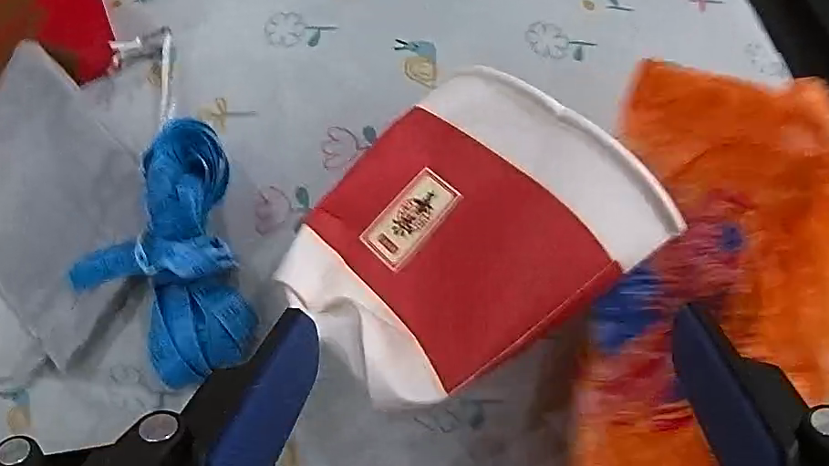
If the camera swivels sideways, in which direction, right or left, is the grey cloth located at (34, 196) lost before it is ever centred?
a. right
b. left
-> a
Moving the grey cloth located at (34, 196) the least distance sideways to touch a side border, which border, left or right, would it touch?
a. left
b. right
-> a
